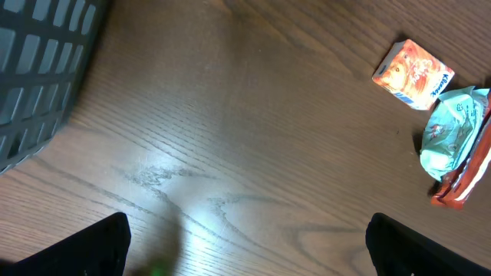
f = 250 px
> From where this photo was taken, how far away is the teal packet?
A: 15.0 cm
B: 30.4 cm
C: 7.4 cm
B
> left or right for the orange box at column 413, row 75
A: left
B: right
B
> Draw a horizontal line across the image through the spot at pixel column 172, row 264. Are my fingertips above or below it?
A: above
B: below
A
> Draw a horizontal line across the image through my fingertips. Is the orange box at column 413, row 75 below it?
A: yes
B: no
B
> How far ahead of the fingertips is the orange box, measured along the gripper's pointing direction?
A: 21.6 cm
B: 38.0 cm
A
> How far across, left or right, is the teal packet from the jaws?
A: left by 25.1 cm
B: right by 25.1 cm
B
